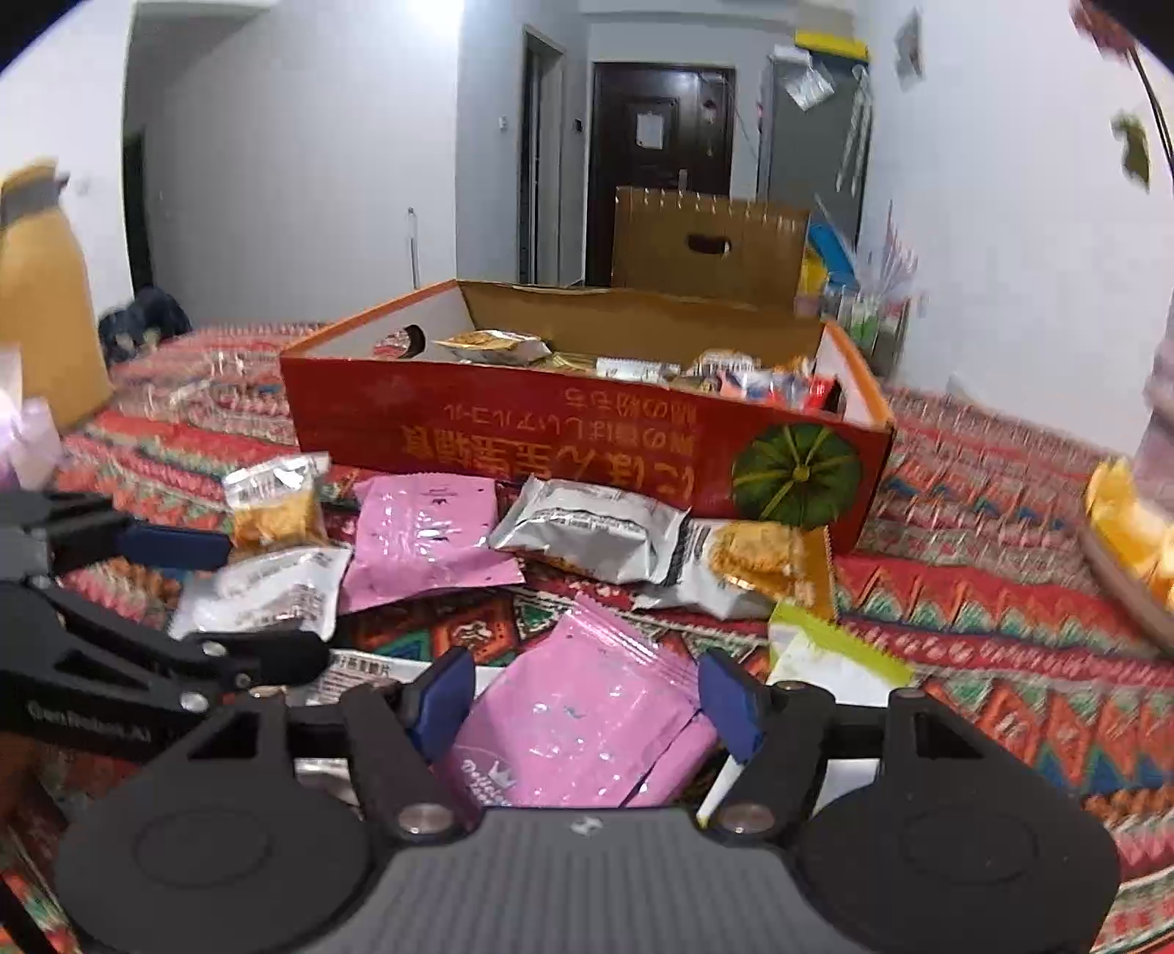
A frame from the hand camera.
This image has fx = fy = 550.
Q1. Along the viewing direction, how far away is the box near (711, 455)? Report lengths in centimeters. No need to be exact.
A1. roughly 23 centimeters

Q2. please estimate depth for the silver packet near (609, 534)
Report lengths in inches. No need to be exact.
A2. roughly 8 inches

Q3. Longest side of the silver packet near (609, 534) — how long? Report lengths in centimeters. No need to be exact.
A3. roughly 7 centimeters

